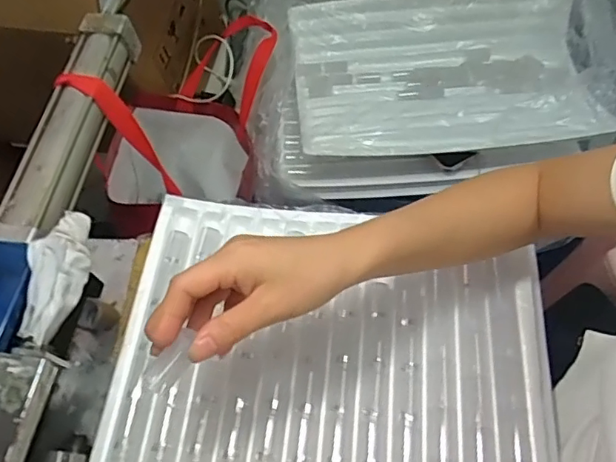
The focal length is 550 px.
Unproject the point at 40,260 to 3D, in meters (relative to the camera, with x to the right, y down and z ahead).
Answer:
(-0.207, 0.022, 0.436)

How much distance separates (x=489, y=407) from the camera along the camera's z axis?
0.428 metres

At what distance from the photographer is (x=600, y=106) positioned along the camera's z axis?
29.54 inches

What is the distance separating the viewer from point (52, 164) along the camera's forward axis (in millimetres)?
525

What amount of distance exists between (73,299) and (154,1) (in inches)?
24.94

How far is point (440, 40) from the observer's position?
0.888 metres

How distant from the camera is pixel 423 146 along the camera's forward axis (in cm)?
74.7

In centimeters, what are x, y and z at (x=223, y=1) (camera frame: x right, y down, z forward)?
(-17.8, -48.3, 115.0)

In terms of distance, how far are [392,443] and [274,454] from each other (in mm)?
90

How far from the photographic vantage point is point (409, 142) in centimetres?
75.2

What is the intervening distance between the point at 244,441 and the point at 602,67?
74.9 cm

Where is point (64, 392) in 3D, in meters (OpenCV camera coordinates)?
(-0.211, 0.139, 0.491)

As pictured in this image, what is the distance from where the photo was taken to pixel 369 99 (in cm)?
85.0

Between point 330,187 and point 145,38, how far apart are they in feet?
1.225

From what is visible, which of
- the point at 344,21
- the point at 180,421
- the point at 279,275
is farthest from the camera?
the point at 344,21

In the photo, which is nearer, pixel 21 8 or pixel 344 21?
pixel 21 8

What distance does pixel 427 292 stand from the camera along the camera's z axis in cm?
46.9

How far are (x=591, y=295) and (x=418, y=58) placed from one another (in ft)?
1.517

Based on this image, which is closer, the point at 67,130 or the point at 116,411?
the point at 116,411

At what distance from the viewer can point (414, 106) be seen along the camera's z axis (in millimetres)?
829

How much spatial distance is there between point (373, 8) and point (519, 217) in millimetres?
596

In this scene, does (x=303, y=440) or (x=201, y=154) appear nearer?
(x=303, y=440)

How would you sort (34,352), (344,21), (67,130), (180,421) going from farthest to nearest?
1. (344,21)
2. (67,130)
3. (180,421)
4. (34,352)
